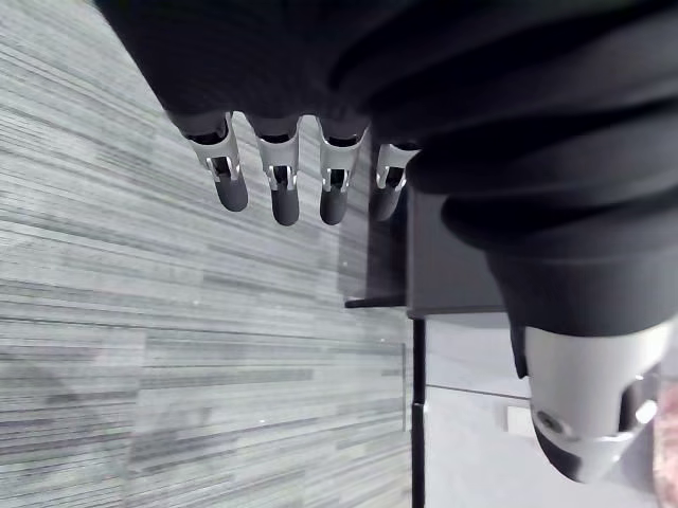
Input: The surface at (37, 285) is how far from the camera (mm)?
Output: approximately 471 mm
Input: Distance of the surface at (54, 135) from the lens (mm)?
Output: approximately 505 mm
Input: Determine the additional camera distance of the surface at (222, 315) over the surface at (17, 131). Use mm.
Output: approximately 188 mm
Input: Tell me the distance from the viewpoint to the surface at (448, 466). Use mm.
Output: approximately 1152 mm
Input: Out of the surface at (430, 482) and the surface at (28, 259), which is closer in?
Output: the surface at (28, 259)
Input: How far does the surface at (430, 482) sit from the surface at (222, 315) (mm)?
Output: approximately 1039 mm
